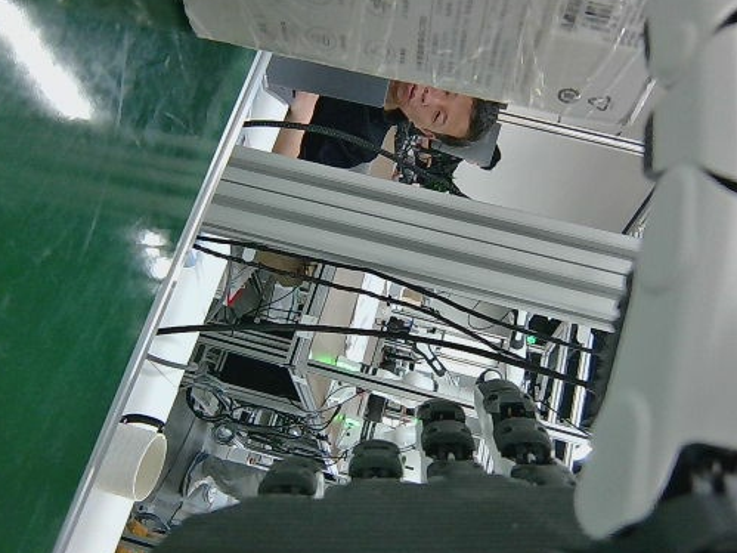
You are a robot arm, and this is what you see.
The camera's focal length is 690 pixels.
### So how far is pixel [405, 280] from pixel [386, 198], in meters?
0.06 meters

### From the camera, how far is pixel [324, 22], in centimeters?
23 centimeters

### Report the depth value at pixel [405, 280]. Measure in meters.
0.46 meters

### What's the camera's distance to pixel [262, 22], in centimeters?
24 centimeters

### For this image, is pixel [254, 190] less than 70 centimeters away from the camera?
yep

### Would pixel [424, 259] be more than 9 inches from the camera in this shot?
yep

